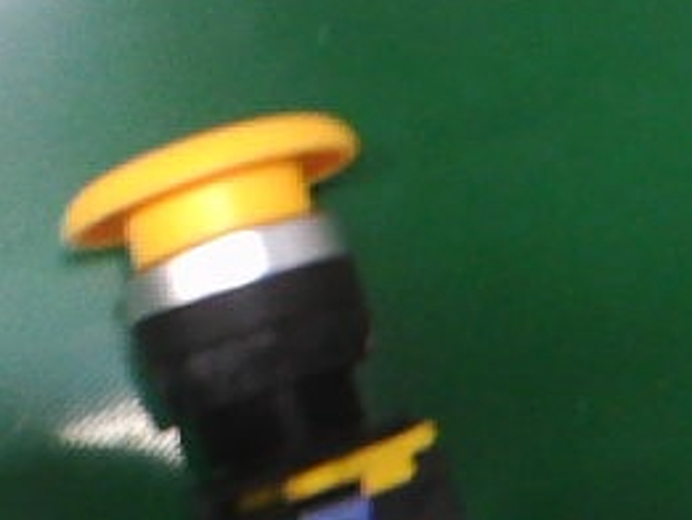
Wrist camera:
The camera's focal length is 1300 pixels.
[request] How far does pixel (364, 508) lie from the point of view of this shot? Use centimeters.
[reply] 14.7 centimeters.
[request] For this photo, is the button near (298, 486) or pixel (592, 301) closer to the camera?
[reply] The button near (298, 486).
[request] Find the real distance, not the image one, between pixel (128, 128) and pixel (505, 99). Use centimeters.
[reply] 5.5 centimeters.
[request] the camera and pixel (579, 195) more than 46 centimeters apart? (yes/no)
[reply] No.
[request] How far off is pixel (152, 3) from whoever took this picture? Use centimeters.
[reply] 19.1 centimeters.
